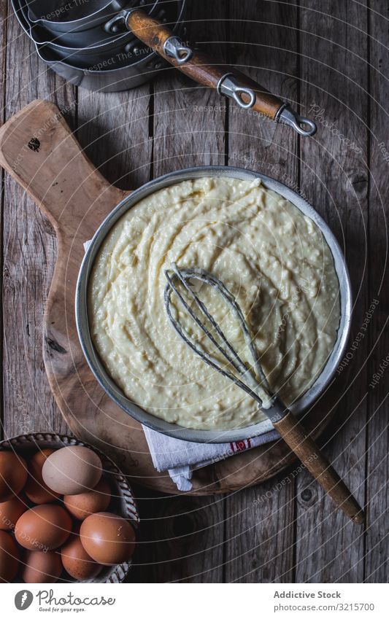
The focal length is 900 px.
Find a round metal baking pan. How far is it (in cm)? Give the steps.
Pixel: (100, 364)
Opposite edges: (91, 369), (334, 238)
Span in the image = sqrt((334 - 91)**2 + (369 - 238)**2) = 276 px
Physical span ~ 26.5 cm
Distance = focal length * physical span / span in the image = 900 * 26.5 / 276 = 86.4 cm
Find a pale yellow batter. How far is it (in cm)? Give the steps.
Pixel: (246, 267)
Opposite edges: (99, 354), (325, 243)
Span in the image = sqrt((325 - 99)**2 + (354 - 243)**2) = 252 px
Physical span ~ 24.0 cm
Distance = focal length * physical span / span in the image = 900 * 24.0 / 252 = 85.7 cm
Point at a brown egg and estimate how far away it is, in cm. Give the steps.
Pixel: (72, 470)
Opposite edges: (42, 475), (101, 464)
Span in the image = sqrt((101 - 42)**2 + (475 - 464)**2) = 60 px
Physical span ~ 5.8 cm
Distance = focal length * physical span / span in the image = 900 * 5.8 / 60 = 87.0 cm
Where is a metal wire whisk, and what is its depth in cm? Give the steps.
Pixel: (252, 378)
Opposite edges: (171, 269), (361, 523)
Span in the image = sqrt((361 - 171)**2 + (523 - 269)**2) = 317 px
Physical span ~ 29.6 cm
Distance = focal length * physical span / span in the image = 900 * 29.6 / 317 = 84.0 cm
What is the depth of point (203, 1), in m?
0.985
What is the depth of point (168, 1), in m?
0.927
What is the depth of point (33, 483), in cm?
91.1
